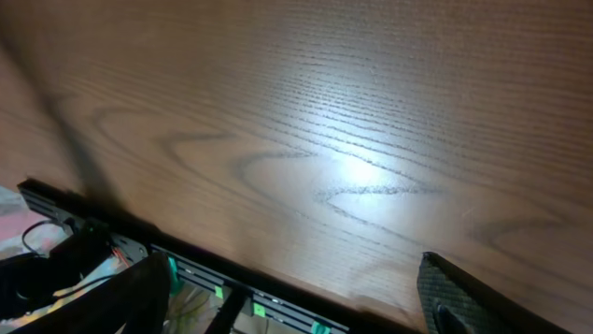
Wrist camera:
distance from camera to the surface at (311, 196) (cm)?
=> 30.4 cm
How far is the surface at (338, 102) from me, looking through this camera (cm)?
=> 24.4 cm
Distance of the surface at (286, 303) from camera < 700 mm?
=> yes
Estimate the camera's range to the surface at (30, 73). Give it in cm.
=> 37.6 cm
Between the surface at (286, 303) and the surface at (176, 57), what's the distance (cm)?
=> 31.0 cm
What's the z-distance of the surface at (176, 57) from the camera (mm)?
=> 280 mm
